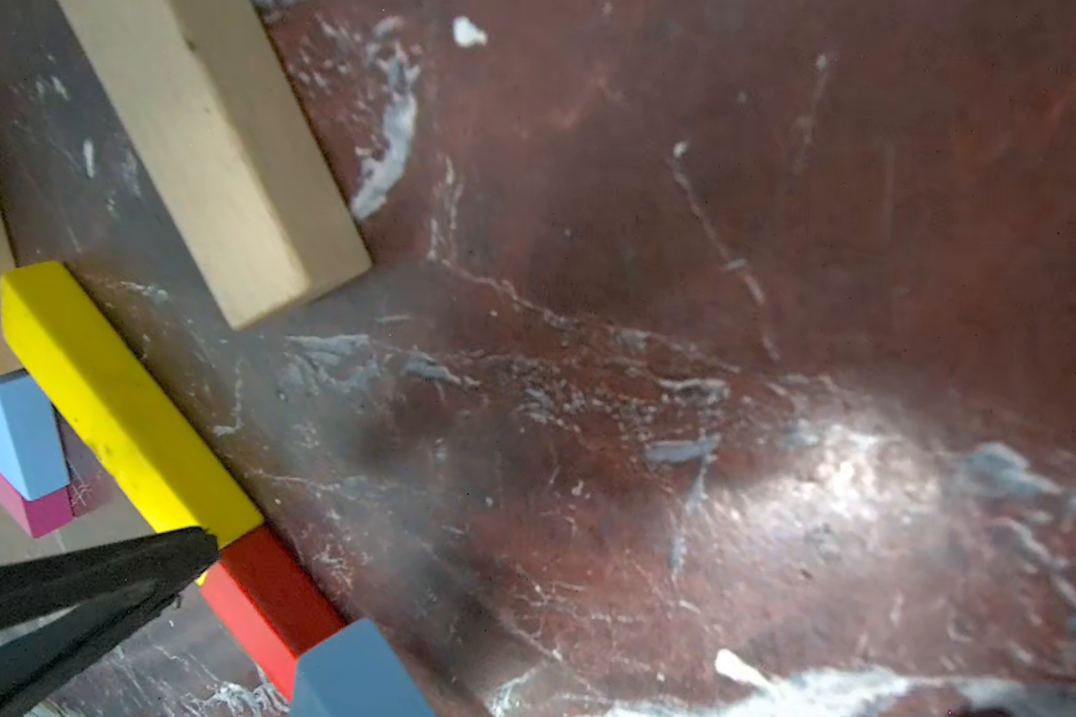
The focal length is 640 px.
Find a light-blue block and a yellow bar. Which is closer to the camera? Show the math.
Light-blue block: pixel (360, 708), depth ~ 11.4 cm
Yellow bar: pixel (182, 490), depth ~ 17.1 cm
Depths: 11.4 < 17.1
Closer to the camera: light-blue block
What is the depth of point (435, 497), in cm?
13.5
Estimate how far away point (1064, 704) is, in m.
0.083
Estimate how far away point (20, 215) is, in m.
0.184
